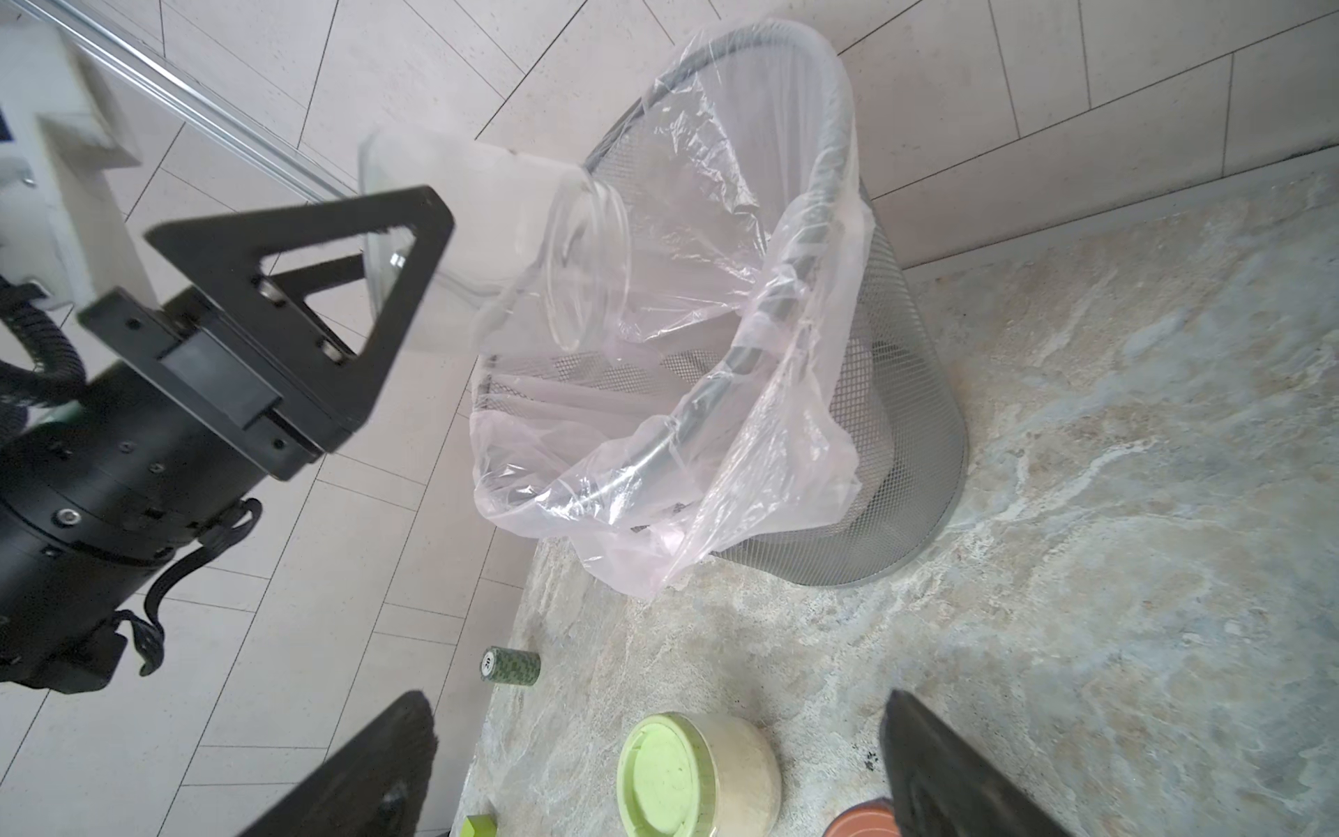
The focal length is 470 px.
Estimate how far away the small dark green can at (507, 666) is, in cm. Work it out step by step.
Actual size ≈ 7.5 cm
Endpoints: (481, 662), (539, 671)
Size in the image = sqrt((539 - 481)^2 + (671 - 662)^2) = 59 px
Distance from the camera = focal length * actual size / size in the image = 470 * 7.5 / 59 = 59.7 cm
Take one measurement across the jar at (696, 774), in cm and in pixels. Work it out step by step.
Actual size ≈ 12.2 cm
Endpoints: (617, 774), (780, 774)
Size in the image = 780 - 617 = 163 px
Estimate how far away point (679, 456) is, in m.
0.172
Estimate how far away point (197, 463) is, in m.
0.174
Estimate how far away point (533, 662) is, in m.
0.627
